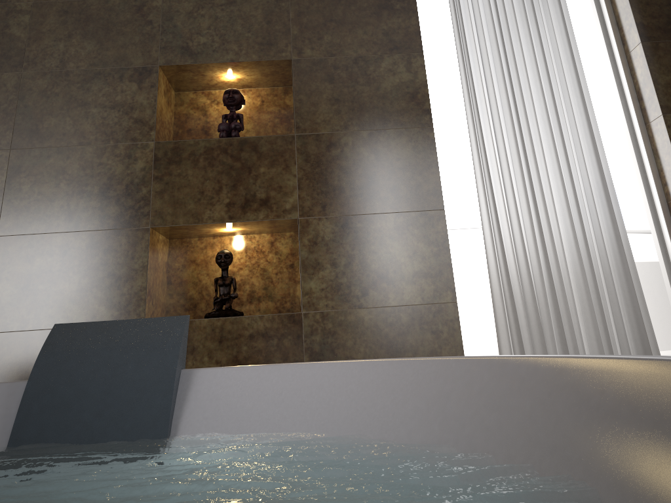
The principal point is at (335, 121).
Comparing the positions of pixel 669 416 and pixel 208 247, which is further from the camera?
pixel 208 247

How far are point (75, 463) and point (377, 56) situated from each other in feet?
6.25

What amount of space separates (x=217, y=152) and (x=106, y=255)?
58 centimetres

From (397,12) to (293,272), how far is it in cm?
126

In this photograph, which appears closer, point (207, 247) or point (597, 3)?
point (207, 247)

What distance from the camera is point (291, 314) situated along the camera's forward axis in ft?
6.98

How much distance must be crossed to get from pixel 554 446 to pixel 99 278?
6.19 ft

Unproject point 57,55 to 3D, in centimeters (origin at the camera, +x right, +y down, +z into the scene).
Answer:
(-123, -29, 250)

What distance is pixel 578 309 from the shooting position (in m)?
2.14

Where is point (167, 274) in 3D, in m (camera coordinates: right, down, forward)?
(-0.73, 0.66, 2.45)

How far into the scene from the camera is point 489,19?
8.35 ft

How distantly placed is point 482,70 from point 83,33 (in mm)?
1788

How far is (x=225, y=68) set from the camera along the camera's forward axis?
2.56 meters

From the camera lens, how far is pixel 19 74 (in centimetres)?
246

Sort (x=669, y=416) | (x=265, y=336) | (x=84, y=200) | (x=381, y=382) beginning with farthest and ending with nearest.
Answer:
(x=84, y=200)
(x=265, y=336)
(x=381, y=382)
(x=669, y=416)

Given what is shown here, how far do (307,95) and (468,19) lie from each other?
0.81m

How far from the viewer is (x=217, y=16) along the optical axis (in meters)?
2.59

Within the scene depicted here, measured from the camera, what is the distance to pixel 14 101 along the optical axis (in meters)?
2.42

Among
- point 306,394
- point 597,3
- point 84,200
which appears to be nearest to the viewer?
point 306,394

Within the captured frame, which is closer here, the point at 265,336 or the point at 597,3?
the point at 265,336

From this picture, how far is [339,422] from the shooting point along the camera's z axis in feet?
3.44

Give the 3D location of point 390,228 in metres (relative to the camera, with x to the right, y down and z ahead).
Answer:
(0.22, 0.43, 2.25)

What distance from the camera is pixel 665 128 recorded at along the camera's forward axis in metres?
2.43
